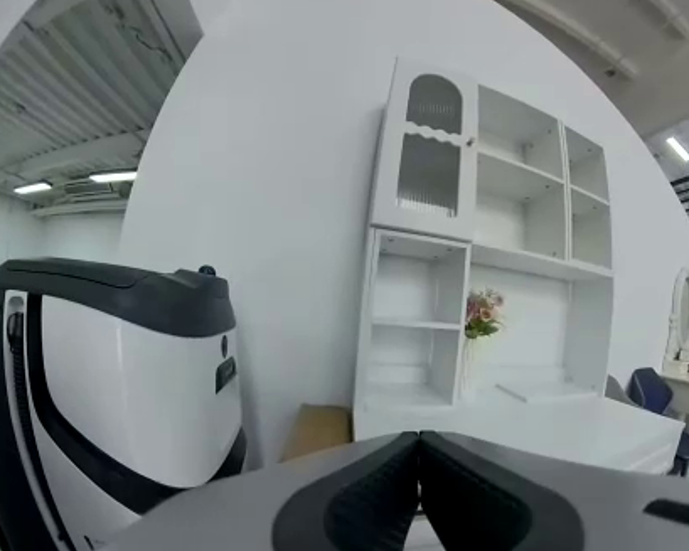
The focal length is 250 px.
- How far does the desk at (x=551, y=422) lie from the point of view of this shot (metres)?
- approximately 0.475 m
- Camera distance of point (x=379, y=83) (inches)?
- approximately 40.6 in
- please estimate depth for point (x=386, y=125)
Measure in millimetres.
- approximately 723 mm
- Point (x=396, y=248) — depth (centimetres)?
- approximately 83.3 cm
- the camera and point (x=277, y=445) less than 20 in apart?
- no
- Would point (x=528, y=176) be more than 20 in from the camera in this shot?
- yes
